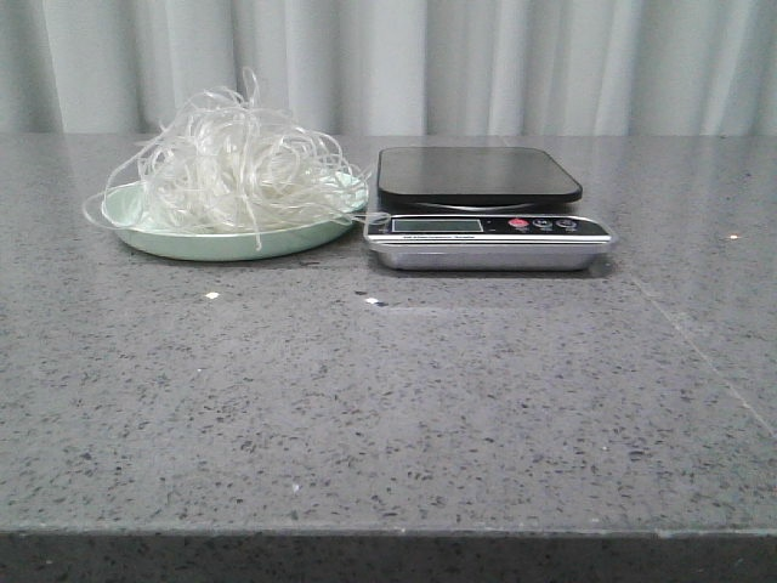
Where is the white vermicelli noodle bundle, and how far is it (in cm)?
(282, 170), 34.9 cm
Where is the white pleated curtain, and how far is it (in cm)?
(393, 73), 74.3 cm
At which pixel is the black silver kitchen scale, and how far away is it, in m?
(498, 208), 0.385 m
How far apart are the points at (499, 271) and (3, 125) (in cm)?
73.9
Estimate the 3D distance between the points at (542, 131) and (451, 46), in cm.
16.7
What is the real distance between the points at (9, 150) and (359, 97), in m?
0.467
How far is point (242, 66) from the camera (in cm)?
79.5
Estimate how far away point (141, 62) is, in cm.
79.7
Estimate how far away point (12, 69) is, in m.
0.769
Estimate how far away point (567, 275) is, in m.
0.343
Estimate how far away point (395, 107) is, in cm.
75.8
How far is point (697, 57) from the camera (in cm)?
78.2
